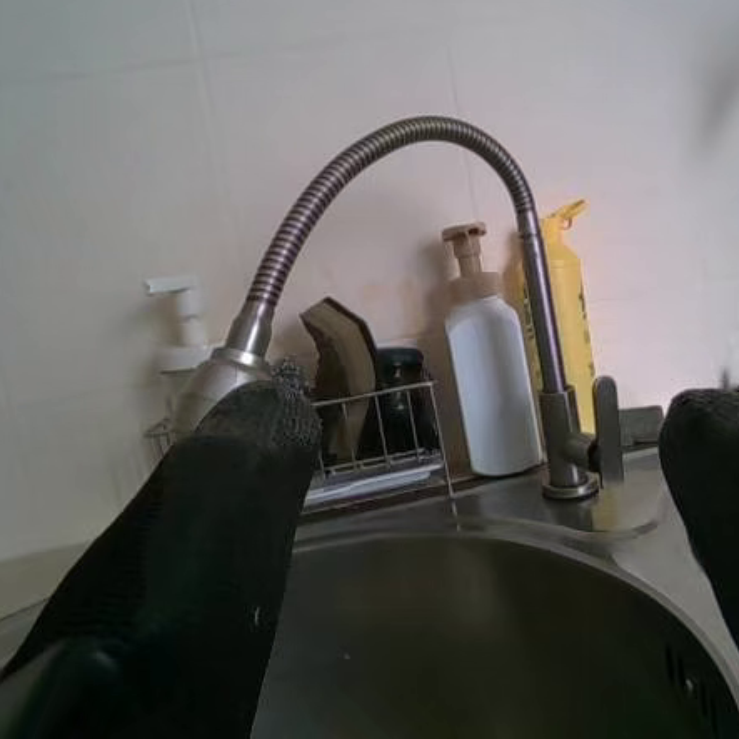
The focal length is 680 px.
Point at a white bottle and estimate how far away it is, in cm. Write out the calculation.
Pixel: (486, 346)
Edge pixels: (464, 224), (509, 472)
Apparent size = √((509 - 464)² + (472 - 224)²) = 252 px
Real size ≈ 18.4 cm
Depth = focal length · real size / apparent size = 680 · 18.4 / 252 = 49.7 cm
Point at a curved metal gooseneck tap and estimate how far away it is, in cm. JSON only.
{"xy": [237, 362], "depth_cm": 29.6}
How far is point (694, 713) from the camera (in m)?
0.27
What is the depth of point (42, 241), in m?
0.50
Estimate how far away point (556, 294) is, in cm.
51.5
